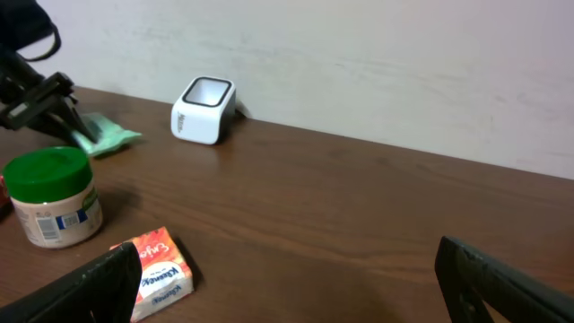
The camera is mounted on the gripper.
1. With view-space z negative in front of the camera, would the tissue pack or the scanner have a z of smaller magnitude? Pick the scanner or the tissue pack.
A: the tissue pack
B: the scanner
A
2. If a scanner read this picture from top to bottom, which of the scanner or the tissue pack would get scanned last?
A: the tissue pack
B: the scanner
A
3. When packing items in order from the camera's right side to its left side, would the gripper be packed after the tissue pack?
A: no
B: yes
A
4. If you moved straight from the lens to each object at the same pace, which trip, to the tissue pack or the scanner, would be quicker?
A: the scanner
B: the tissue pack
B
